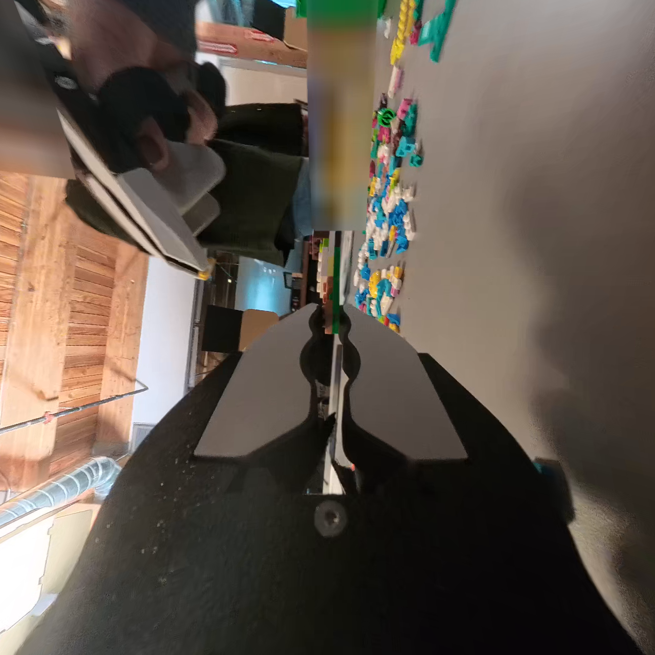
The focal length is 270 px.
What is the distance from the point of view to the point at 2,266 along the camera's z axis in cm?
238.7

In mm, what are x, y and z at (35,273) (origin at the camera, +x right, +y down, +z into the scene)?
(-2679, -494, 2525)

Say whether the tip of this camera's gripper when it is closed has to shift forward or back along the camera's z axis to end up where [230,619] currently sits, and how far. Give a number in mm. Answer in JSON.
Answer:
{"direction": "back", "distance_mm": 105}

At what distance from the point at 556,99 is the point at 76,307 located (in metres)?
4.277

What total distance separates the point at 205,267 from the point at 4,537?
77.7 cm

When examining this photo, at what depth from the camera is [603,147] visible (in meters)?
0.076

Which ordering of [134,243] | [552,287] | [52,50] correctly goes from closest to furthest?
[552,287] < [52,50] < [134,243]

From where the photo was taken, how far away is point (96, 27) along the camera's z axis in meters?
0.127

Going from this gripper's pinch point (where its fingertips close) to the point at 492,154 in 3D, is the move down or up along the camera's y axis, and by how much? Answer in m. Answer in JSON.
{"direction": "up", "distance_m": 0.069}

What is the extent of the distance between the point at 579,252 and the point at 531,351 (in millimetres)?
34

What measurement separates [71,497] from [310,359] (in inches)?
132.50

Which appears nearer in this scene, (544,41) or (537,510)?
(537,510)

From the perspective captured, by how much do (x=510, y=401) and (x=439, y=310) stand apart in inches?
2.81

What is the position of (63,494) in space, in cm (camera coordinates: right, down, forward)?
(-212.7, 135.1, 221.8)

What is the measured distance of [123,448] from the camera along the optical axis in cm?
364.6

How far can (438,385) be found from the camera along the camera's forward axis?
0.083 metres

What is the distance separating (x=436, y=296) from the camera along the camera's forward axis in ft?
0.553

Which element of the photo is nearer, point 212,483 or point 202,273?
point 212,483

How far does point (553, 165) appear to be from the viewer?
9.1 cm

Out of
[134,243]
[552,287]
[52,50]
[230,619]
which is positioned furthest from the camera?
[134,243]

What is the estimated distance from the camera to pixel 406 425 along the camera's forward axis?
0.232 ft

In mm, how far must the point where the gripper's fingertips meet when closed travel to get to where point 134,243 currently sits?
335

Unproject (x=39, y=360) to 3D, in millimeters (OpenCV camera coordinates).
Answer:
(-2623, 296, 2499)

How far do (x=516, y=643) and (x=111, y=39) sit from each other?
0.785ft

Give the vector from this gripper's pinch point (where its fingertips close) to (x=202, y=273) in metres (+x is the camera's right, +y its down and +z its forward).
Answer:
(-0.075, -0.023, 0.021)

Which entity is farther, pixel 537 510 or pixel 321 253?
pixel 321 253

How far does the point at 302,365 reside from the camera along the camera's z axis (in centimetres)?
9.0
